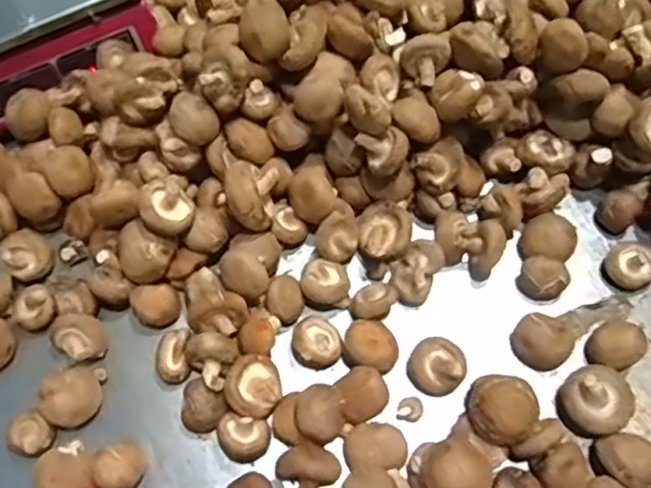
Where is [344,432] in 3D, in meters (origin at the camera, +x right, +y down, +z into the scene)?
(0.017, 0.163, 0.526)

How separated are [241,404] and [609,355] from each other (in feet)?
1.044

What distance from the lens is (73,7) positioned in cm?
60.4

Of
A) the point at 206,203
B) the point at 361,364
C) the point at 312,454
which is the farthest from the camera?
the point at 206,203

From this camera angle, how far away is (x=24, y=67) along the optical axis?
631 mm

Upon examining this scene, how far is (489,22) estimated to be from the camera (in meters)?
0.609

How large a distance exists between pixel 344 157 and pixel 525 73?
18.4cm

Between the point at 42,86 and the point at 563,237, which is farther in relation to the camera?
the point at 42,86

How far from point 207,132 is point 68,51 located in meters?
0.202

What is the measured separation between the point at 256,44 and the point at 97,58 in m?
0.195

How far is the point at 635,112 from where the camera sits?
22.33 inches

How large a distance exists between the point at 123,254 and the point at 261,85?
0.205 meters

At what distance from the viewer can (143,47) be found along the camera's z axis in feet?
2.151

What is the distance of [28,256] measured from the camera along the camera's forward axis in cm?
58.7

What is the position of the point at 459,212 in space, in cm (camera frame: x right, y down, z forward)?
(13.0, -3.1, 59.8)

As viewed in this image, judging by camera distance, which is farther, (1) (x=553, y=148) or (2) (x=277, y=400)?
(1) (x=553, y=148)

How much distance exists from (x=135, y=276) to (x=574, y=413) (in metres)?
0.406

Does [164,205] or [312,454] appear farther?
[164,205]

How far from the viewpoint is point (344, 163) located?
0.596 metres

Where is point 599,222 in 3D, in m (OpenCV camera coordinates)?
(0.273, -0.021, 0.615)

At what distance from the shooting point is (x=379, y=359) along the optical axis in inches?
21.18

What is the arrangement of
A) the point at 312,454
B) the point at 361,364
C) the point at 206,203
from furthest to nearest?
1. the point at 206,203
2. the point at 361,364
3. the point at 312,454

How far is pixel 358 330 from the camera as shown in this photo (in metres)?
0.550
